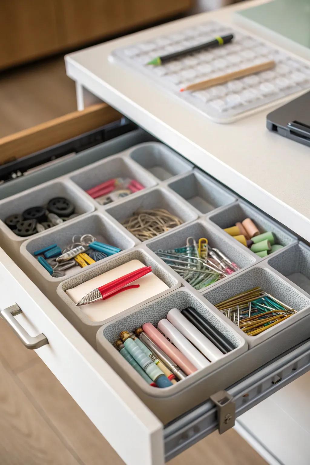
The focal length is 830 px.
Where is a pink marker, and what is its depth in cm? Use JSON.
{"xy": [169, 348], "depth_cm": 88.6}
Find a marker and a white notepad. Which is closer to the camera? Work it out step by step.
Marker: at (192, 50), depth ≈ 115.2 cm
White notepad: at (119, 299), depth ≈ 93.5 cm
Compare the depths: 93.5 < 115.2
Closer to the camera: white notepad
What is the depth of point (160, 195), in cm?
108.5
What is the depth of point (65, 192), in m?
1.10
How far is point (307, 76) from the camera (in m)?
1.09
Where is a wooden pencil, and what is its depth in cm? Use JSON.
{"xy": [230, 77], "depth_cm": 109.3}
